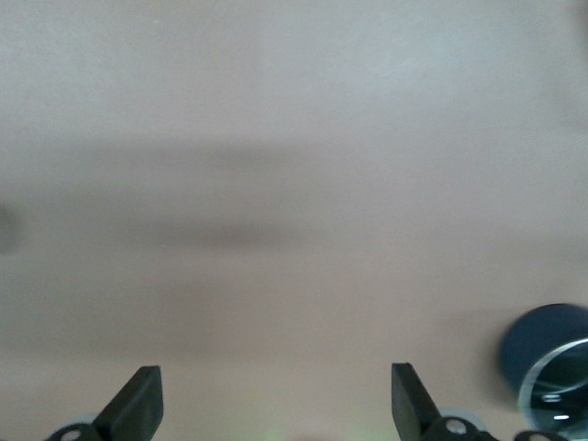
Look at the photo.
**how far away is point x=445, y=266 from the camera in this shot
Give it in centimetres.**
51.8

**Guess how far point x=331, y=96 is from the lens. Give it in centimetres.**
46.6

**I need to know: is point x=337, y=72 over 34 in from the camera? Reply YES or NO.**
NO

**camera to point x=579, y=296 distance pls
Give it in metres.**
0.517

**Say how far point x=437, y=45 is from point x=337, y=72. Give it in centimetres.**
11.7

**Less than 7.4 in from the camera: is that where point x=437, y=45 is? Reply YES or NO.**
NO

